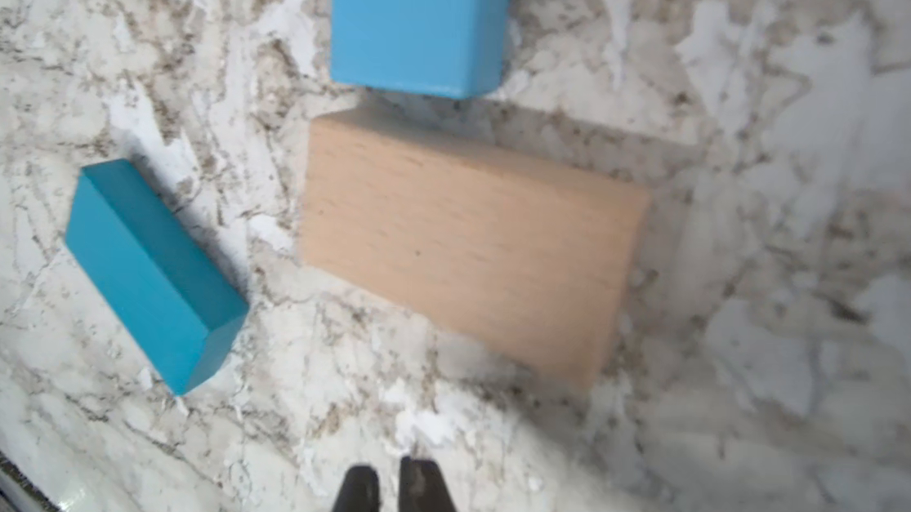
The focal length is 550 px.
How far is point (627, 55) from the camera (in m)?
0.087
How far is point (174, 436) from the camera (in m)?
0.183
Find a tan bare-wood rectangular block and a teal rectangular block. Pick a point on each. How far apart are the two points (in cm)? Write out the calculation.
Tan bare-wood rectangular block: at (484, 235), depth ≈ 9.0 cm
Teal rectangular block: at (173, 300), depth ≈ 14.2 cm
Difference in the image plane ≈ 7.3 cm
Depth difference = 14.2 - 9.0 = 5.2 cm
Distance = √(difference in the image plane² + depth difference²) = √(7.3² + 5.2²) = 9.0 cm
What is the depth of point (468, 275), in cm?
9.3
